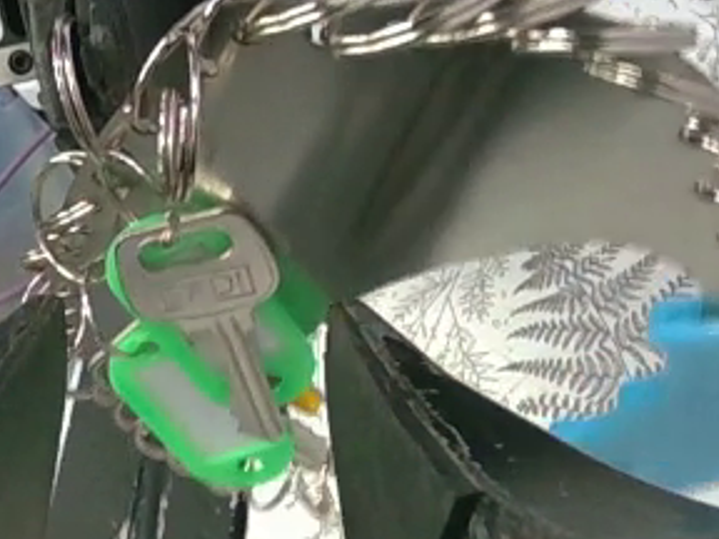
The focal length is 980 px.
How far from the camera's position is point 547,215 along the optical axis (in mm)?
117

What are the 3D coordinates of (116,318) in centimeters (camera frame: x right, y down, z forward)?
(-3.7, 0.8, 14.8)

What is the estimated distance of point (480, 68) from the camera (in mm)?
107

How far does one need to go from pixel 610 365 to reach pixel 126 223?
352 mm

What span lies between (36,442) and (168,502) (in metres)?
0.41

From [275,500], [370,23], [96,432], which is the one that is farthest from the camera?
[96,432]

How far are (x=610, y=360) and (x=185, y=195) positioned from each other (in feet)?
1.17

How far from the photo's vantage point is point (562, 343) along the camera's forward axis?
0.47m

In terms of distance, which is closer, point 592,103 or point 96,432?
point 592,103

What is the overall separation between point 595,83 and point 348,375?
0.148ft

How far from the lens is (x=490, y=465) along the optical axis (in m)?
0.09

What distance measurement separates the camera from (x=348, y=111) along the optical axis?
112mm

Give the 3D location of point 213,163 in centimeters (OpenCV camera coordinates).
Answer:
(-1.8, -1.3, 12.2)

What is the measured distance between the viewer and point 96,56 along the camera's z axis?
0.14 meters

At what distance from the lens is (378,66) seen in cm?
10.9

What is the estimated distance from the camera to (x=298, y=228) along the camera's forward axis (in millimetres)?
123

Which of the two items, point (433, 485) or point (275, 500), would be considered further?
point (275, 500)

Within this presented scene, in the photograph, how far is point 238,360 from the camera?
13.9 centimetres

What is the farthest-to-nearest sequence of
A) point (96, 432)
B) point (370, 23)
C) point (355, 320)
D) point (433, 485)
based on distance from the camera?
point (96, 432), point (355, 320), point (370, 23), point (433, 485)

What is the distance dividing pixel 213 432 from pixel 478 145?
0.216 feet

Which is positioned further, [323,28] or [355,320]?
[355,320]

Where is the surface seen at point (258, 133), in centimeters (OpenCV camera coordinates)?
(-1.2, -1.6, 11.7)

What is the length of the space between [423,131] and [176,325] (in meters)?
0.05
